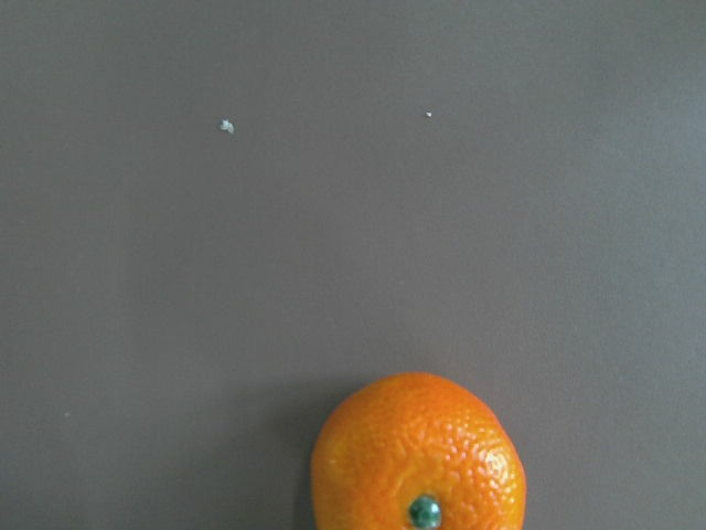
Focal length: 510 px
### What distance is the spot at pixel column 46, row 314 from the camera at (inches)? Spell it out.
nine inches

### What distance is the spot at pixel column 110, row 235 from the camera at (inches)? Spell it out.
nine inches

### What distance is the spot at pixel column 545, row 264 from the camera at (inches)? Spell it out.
eight inches

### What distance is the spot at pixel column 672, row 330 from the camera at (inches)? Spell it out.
eight inches

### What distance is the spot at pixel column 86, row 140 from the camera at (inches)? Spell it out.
nine inches

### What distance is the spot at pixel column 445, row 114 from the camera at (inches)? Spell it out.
eight inches

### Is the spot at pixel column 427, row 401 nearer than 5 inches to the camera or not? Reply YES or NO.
NO

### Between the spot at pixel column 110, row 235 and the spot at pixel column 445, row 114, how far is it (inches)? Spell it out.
six inches

